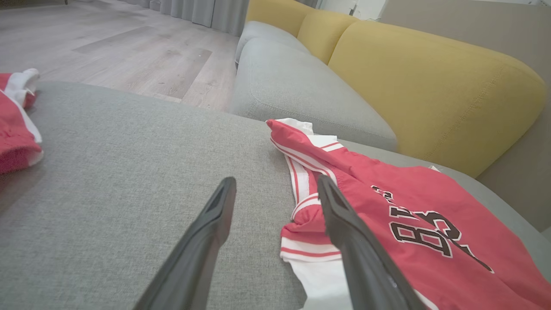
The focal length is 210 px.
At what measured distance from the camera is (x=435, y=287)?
0.644 ft

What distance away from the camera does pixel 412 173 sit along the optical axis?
0.364m

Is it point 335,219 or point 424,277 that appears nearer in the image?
point 335,219

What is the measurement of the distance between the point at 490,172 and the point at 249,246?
3.227 ft

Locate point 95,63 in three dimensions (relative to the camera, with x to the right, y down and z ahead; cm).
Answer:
(-103.5, -58.0, 116.3)

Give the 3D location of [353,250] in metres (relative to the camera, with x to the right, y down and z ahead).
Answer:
(0.026, 0.029, 0.069)

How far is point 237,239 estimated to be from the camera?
18.8 centimetres

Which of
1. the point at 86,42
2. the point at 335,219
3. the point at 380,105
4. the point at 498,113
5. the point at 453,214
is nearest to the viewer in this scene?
the point at 335,219

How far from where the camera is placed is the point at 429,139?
682 mm

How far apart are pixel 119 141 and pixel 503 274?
479 millimetres

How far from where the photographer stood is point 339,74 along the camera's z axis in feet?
4.366

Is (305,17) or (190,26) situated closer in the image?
(305,17)

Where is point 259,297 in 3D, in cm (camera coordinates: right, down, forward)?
(-1.2, 10.1, 15.8)

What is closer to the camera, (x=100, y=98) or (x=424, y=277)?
(x=424, y=277)

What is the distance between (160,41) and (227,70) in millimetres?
697

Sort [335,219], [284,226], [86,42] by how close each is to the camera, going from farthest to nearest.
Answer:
[86,42], [284,226], [335,219]

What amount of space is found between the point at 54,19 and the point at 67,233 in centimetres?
243.5

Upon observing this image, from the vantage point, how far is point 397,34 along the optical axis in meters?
0.949

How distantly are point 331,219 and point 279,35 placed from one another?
209.4cm

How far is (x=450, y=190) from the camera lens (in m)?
0.332

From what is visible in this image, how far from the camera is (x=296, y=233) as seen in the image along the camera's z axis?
196 mm

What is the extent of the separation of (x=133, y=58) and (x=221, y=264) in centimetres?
170.6

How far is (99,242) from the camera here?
0.152 meters
